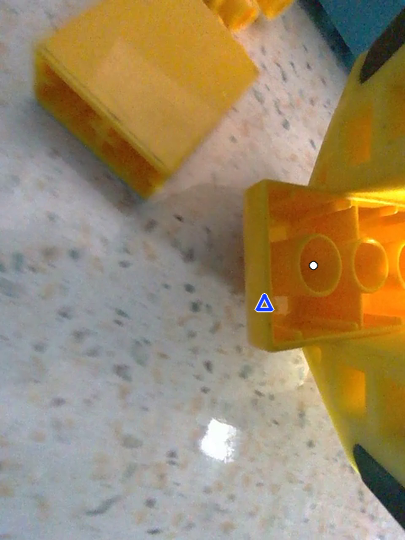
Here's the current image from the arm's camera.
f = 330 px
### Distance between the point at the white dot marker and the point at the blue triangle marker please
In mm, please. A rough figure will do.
18 millimeters

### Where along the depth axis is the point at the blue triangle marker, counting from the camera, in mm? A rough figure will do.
64 millimeters

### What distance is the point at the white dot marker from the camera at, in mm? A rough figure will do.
74 millimeters

